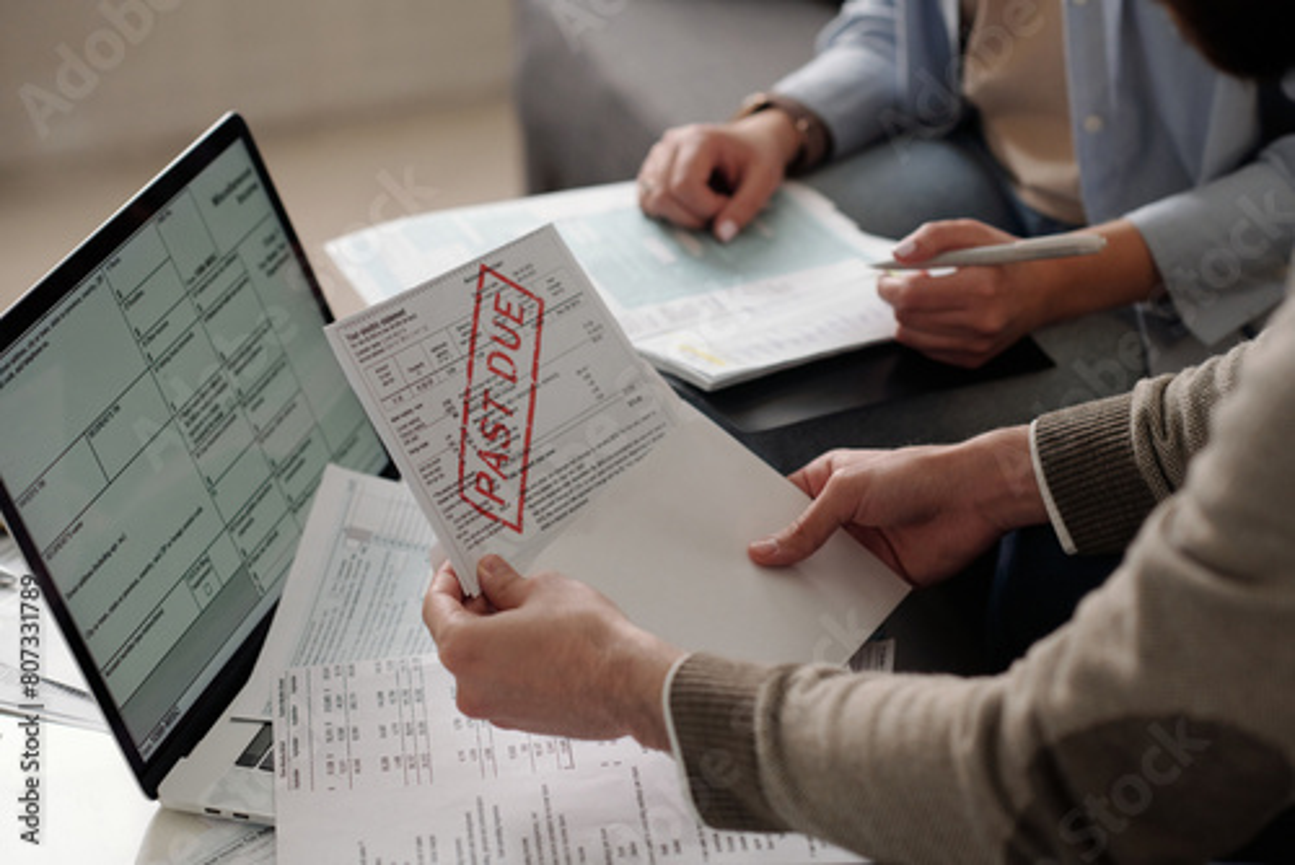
[INFO] depth at the pen located at (1008,252): 47.2 inches
[INFO] depth gap pixel (1262,164) vs pixel (55,736): 12.7 inches
[INFO] depth of pixel (301,350): 43.9 inches
[INFO] pixel (1262,164) to the pen located at (1008,252) straight line: 9.5 inches
[INFO] pixel (1228,436) range from camera: 31.0 inches
